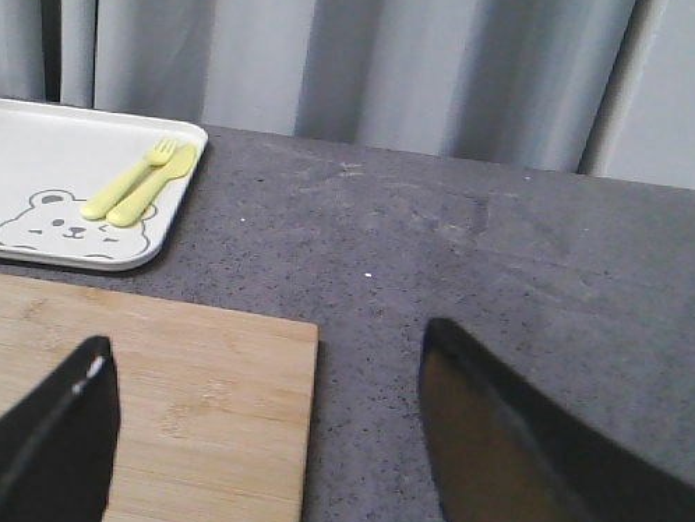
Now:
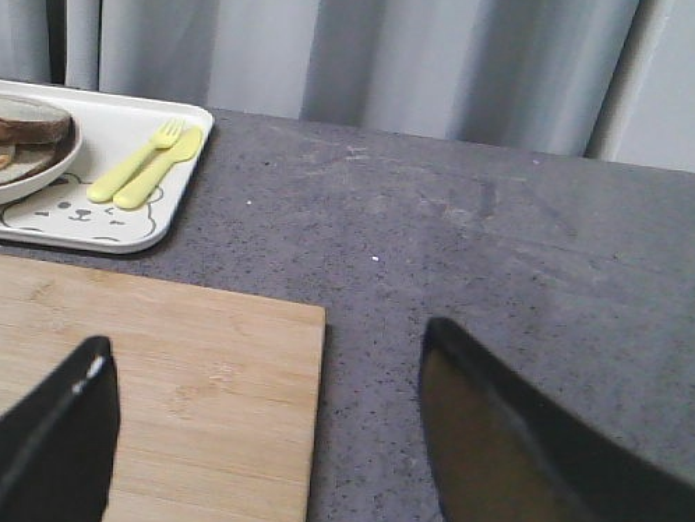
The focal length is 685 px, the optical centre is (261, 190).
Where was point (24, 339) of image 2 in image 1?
[17, 358]
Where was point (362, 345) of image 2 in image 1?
[354, 362]
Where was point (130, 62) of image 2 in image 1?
[125, 78]
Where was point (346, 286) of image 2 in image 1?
[339, 303]
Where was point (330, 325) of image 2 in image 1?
[322, 342]
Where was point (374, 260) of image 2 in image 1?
[367, 276]
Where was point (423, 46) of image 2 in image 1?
[415, 63]
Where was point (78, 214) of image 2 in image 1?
[72, 231]
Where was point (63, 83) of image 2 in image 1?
[58, 100]
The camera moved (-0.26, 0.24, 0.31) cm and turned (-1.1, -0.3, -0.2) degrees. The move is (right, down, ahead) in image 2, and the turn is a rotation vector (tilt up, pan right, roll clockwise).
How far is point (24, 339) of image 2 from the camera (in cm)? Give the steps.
In image 1: (17, 358)
Lens distortion: small
Without the rotation = (17, 358) rotated by (1.1, 0.3, 0.2) degrees = (22, 343)
Shift in y = 343 − 339 = 4 px, too small to triangulate
Depth ≈ 38.4 cm
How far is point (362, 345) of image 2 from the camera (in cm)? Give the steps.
In image 1: (354, 362)
Lens distortion: small
Without the rotation = (354, 362) rotated by (1.1, 0.3, 0.2) degrees = (357, 349)
Shift in x = 357 − 362 = -5 px, too small to triangulate
Depth ≈ 42.8 cm
